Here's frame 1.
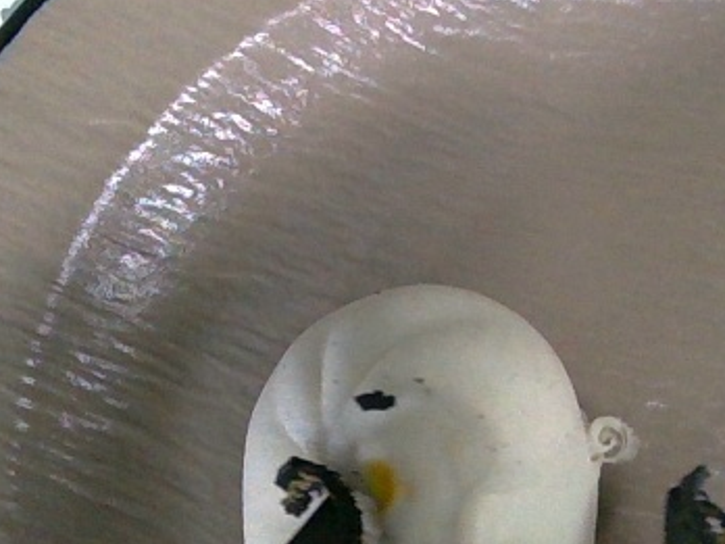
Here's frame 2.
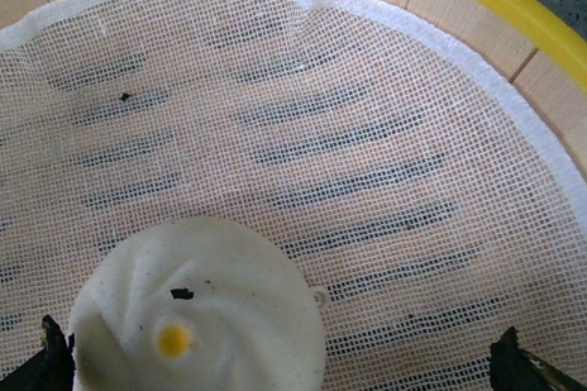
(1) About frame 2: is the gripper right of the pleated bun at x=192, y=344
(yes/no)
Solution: yes
